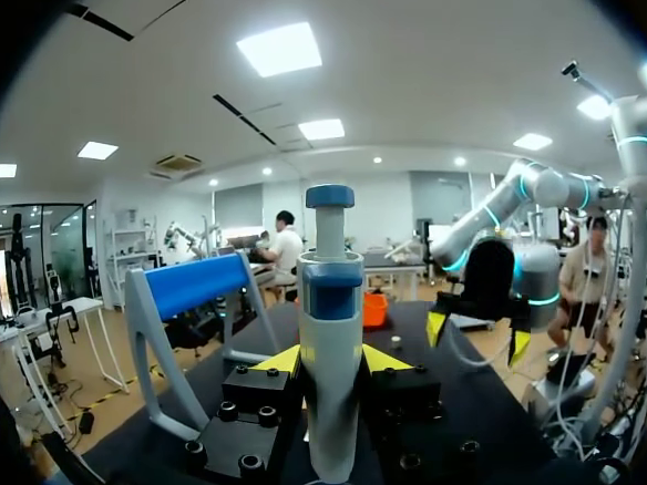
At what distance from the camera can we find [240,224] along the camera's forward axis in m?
6.026

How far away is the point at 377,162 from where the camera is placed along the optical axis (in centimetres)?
467.7

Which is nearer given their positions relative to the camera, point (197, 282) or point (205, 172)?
point (197, 282)

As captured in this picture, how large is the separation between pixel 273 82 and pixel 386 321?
7.824 feet

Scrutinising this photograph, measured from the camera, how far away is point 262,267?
2577 millimetres

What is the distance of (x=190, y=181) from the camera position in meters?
4.550

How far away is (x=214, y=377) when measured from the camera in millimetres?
424

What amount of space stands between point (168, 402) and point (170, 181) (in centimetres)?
540.6

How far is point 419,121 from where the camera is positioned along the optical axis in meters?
2.912

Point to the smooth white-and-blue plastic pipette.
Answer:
(330, 315)

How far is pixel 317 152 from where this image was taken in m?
4.021

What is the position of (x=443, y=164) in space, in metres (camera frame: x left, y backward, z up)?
(-2.664, -4.580, 1.792)

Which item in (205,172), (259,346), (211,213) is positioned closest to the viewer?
(259,346)

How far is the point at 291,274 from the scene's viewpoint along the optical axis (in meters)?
2.772

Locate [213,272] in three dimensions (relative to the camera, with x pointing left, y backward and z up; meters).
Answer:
(0.191, -0.375, -0.050)

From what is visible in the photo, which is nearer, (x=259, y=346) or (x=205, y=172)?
(x=259, y=346)

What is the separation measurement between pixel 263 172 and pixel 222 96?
2.893 m

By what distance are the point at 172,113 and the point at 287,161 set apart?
100.40 inches
